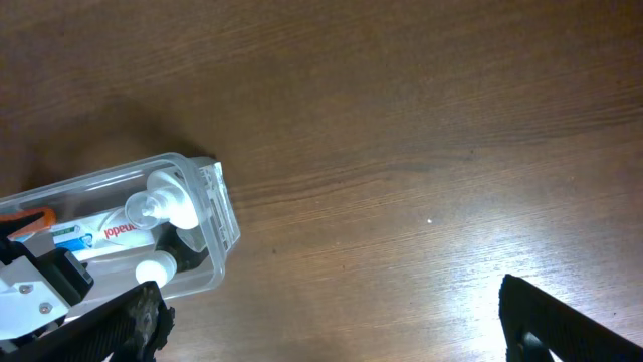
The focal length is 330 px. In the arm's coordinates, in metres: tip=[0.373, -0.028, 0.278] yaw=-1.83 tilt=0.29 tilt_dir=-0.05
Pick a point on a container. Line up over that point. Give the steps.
Container: at (78, 197)
Going straight down, the gripper lands at: (335, 174)
Offset right in the picture ≈ -0.323 m
Offset up in the picture ≈ -0.034 m
Picture right, in the arm's axes = (cos(yaw), sin(yaw)) = (cos(-1.83), sin(-1.83)) = (-0.256, -0.967)
Picture up, in the arm's axes = (-sin(yaw), cos(yaw)) = (0.967, -0.256)
Move = offset right * picture right + offset up * picture up = -0.323 * (-0.256, -0.967) + (-0.034) * (0.967, -0.256) = (0.050, 0.321) m
Goal = tip + move = (0.373, -0.028) + (0.050, 0.321) = (0.423, 0.293) m
Length of the move = sqrt(0.050^2 + 0.321^2) = 0.325 m
Lined up before the move (within 0.02 m)? 0.325 >= 0.02, so no
